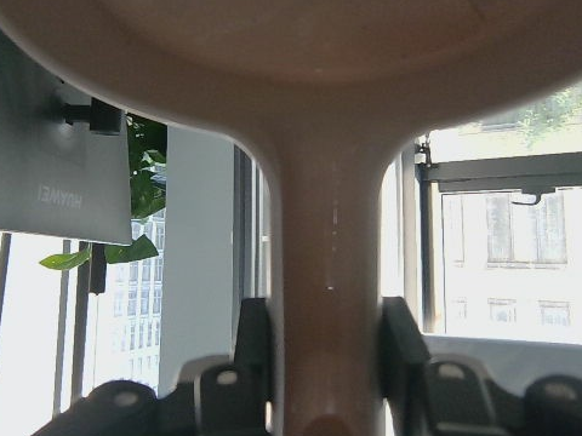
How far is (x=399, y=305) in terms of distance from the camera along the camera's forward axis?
14.0 cm

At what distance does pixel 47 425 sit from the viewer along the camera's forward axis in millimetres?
93

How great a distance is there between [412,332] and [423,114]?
0.067m

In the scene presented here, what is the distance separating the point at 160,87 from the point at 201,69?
0.079ft

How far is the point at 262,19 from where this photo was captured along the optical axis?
194mm

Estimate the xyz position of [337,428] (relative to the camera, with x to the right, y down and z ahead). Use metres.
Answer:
(0.011, 0.051, 0.140)

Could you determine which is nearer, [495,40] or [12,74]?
[495,40]

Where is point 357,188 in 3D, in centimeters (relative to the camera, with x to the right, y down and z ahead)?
(1.8, -0.8, 15.3)

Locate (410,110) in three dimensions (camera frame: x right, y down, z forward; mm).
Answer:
(34, -31, 162)

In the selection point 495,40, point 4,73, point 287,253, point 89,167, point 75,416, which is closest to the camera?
point 75,416

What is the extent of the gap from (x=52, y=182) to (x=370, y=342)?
23.52 inches

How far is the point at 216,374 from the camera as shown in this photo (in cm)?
10.7

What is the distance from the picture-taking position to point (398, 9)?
0.628ft

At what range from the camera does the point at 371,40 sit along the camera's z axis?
0.194 m

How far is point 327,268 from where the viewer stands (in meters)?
0.149

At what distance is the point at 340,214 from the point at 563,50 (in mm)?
82

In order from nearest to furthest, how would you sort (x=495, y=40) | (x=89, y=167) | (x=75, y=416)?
(x=75, y=416) → (x=495, y=40) → (x=89, y=167)

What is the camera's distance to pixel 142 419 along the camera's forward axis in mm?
101

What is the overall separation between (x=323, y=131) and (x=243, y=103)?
0.028 m

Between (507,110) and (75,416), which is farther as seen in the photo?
(507,110)

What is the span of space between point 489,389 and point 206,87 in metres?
0.122

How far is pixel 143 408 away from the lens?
0.332 ft

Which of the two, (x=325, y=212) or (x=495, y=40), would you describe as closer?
(x=325, y=212)
